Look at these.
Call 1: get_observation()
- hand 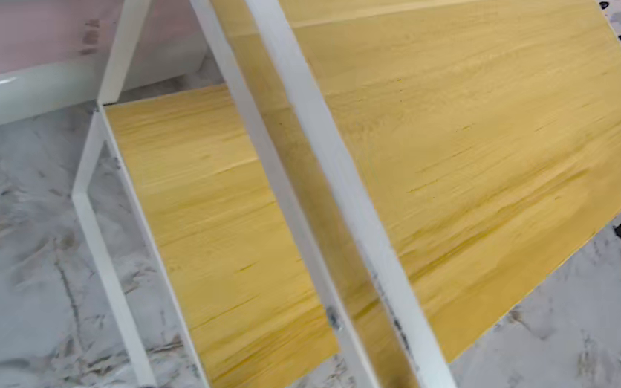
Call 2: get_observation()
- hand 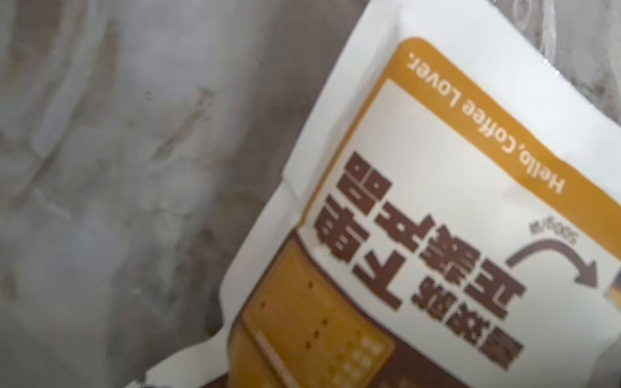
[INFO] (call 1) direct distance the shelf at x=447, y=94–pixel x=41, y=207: 37.5 centimetres.
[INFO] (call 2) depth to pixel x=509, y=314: 8.4 centimetres.
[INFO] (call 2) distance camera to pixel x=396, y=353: 8.9 centimetres.
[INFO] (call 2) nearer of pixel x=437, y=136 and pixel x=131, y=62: Pixel x=437, y=136.
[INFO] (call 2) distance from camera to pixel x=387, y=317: 8.9 centimetres.
